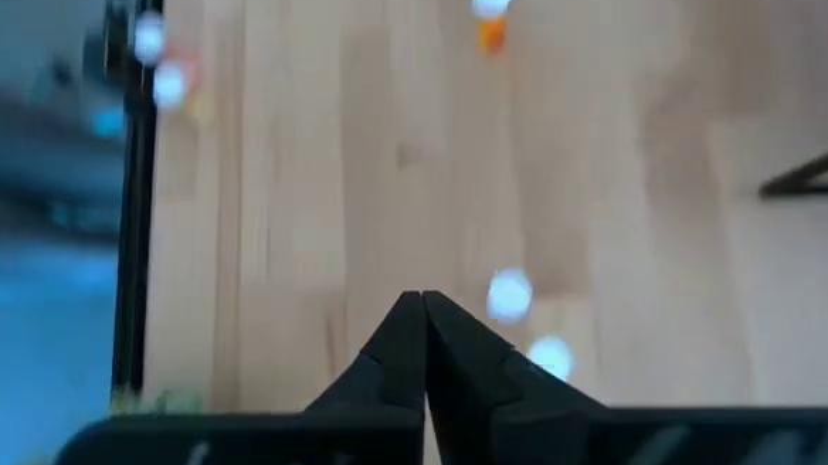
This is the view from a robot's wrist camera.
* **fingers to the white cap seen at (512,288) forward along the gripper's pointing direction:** 21 cm
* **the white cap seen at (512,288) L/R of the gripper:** Right
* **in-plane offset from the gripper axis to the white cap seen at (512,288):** Right 9 cm, then down 10 cm
